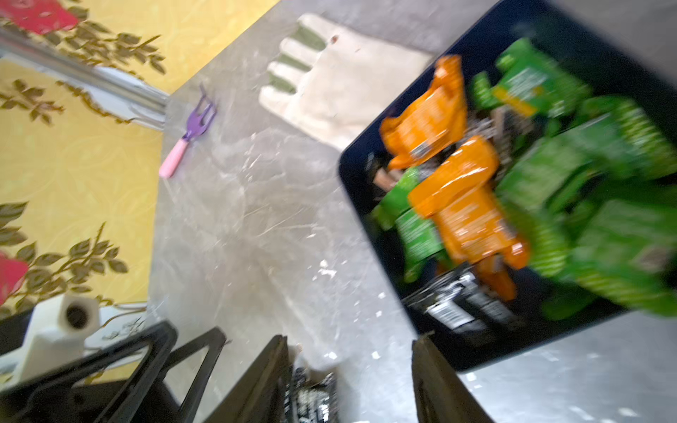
> What's the range from the camera to the black packet at column 311, row 397? I need it in centimetres.
25.4 centimetres
> What's the range from the camera to the cookies at column 464, row 204? I need it in centimetres.
17.1 centimetres
> What's the range from the camera to the surface at column 136, row 224? I need it in centimetres.
59.8 centimetres
> What's the range from the camera to the surface at column 100, row 82? I need it in centimetres.
56.4 centimetres
